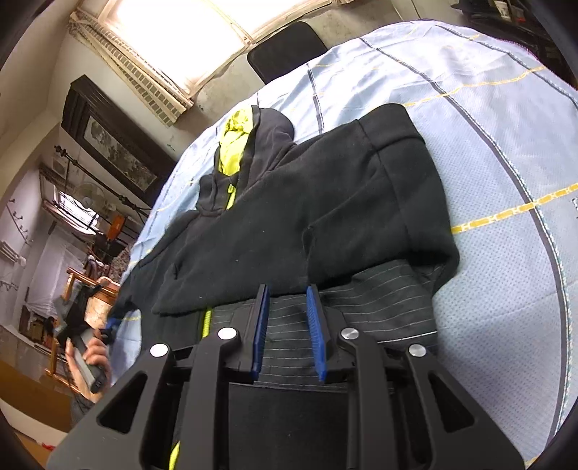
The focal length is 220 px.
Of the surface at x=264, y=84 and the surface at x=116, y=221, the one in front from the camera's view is the surface at x=264, y=84.
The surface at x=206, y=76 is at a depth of 111.3 cm.
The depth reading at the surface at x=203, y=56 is 101.6 cm.
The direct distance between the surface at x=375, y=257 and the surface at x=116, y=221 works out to 326.4 cm.
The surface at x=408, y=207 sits 10.4 cm from the camera.
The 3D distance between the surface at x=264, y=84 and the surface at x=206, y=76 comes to 39.8 cm.
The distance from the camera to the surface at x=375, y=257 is 11.0 cm.
